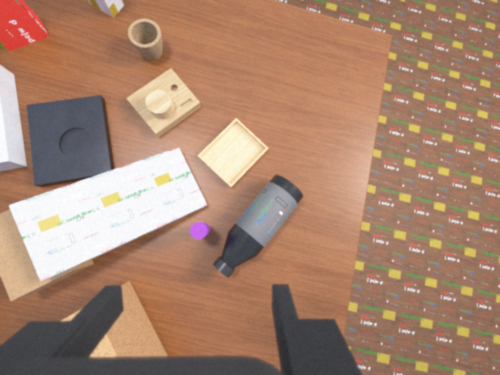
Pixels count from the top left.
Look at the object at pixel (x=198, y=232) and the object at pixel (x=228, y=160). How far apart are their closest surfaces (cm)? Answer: 6.7
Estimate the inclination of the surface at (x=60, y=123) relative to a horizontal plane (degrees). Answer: 0
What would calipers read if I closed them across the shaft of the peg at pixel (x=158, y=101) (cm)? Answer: 3.7
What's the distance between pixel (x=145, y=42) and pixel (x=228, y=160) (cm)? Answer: 23.8
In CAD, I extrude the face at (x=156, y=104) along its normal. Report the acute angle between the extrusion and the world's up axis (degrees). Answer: 0
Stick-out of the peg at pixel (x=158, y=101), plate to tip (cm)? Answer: 2.1
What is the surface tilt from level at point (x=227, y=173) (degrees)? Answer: 0
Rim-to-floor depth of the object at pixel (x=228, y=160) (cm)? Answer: 0.8
